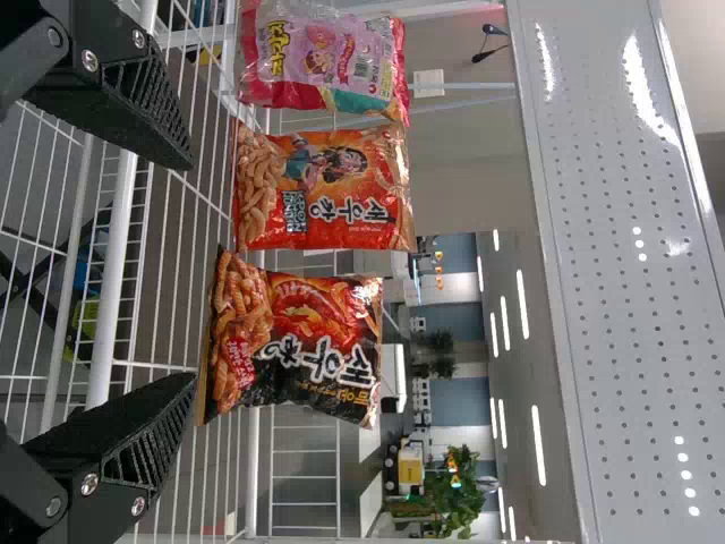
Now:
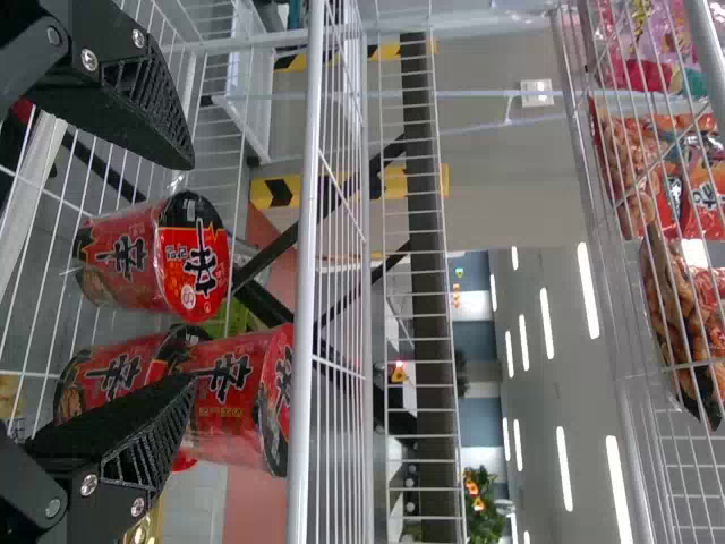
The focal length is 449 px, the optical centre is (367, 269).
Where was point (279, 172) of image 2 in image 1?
hidden
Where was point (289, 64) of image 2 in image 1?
hidden
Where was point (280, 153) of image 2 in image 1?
hidden
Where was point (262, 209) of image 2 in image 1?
hidden
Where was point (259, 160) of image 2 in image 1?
hidden
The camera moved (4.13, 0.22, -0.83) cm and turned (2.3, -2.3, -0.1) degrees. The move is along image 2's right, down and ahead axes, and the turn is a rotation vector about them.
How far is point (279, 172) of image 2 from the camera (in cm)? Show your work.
In image 1: hidden, so can't triangulate
Estimated depth ≈ 176.4 cm
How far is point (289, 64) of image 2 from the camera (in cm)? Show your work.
In image 1: hidden, so can't triangulate
Estimated depth ≈ 192.0 cm
